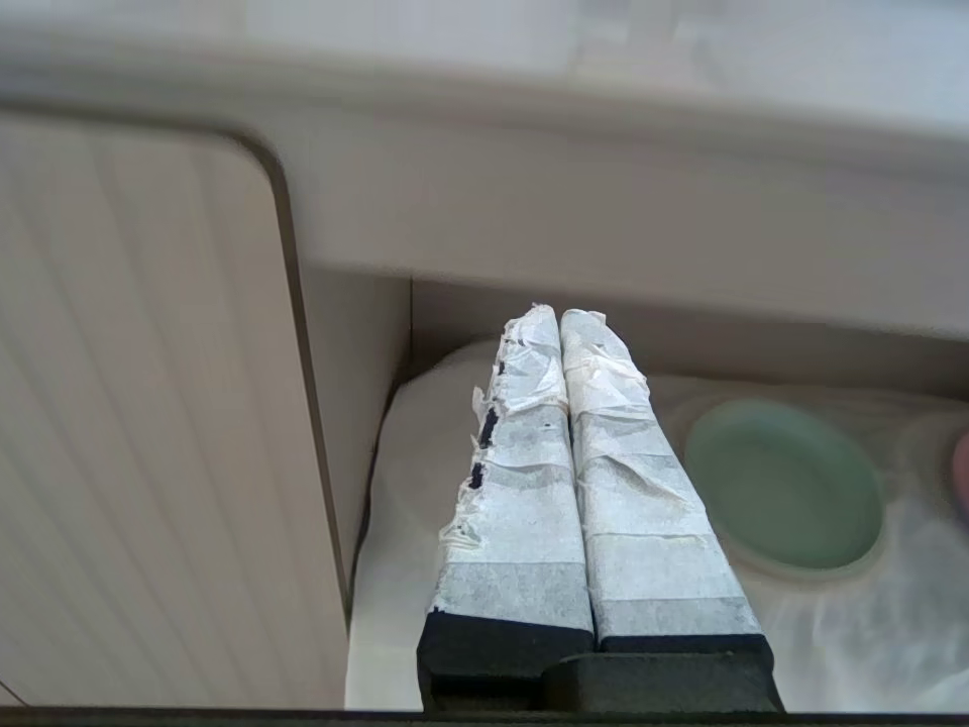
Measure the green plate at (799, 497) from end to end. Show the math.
Real size ~ 19.5 cm
Opposite edges: (685, 444), (879, 535)
Size in the image = sqrt((879 - 685)**2 + (535 - 444)**2) = 214 px
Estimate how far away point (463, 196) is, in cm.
29.2
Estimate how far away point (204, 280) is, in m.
0.31
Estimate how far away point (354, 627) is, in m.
0.58
